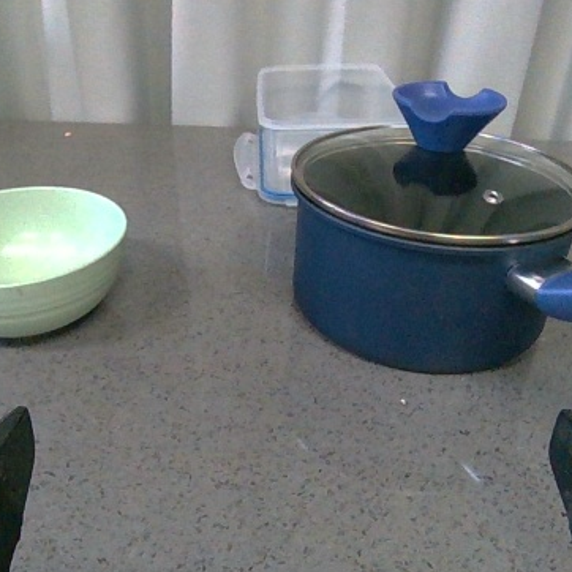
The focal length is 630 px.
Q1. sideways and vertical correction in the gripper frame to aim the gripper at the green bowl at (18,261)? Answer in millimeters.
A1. It's 155 millimeters left and 135 millimeters down.

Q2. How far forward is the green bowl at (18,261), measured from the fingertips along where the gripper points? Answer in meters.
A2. 0.310 meters more.

